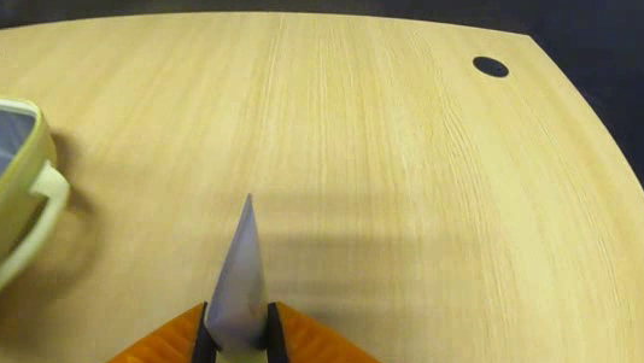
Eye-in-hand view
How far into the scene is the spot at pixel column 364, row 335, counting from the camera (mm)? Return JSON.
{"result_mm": 256}
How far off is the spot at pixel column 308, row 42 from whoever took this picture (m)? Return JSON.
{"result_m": 0.497}
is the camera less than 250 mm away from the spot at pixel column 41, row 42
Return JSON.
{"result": false}
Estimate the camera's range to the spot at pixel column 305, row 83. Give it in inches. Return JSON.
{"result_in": 17.1}
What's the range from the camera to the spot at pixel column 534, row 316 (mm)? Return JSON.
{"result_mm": 267}
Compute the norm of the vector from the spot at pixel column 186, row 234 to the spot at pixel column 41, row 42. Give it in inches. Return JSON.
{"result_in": 20.5}
